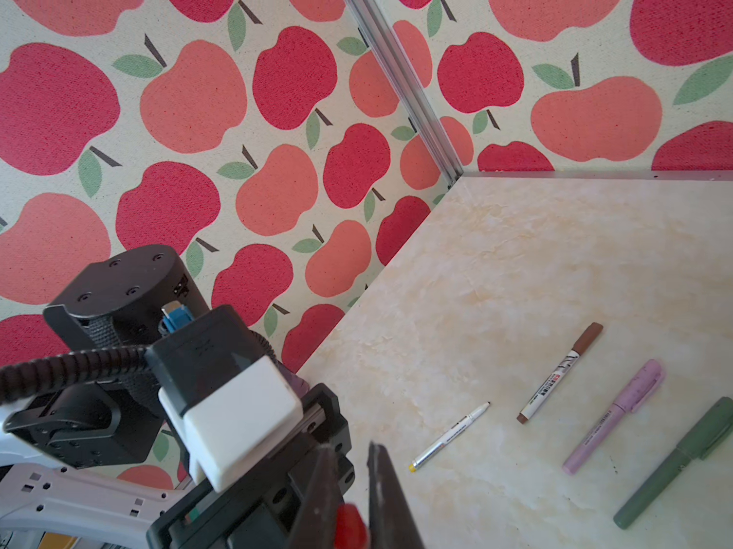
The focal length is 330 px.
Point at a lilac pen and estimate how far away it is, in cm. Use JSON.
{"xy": [650, 375], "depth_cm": 32.3}
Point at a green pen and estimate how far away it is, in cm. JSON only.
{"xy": [722, 418], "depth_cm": 27.5}
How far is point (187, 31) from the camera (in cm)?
53.9
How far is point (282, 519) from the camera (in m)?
0.152
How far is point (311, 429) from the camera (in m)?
0.180
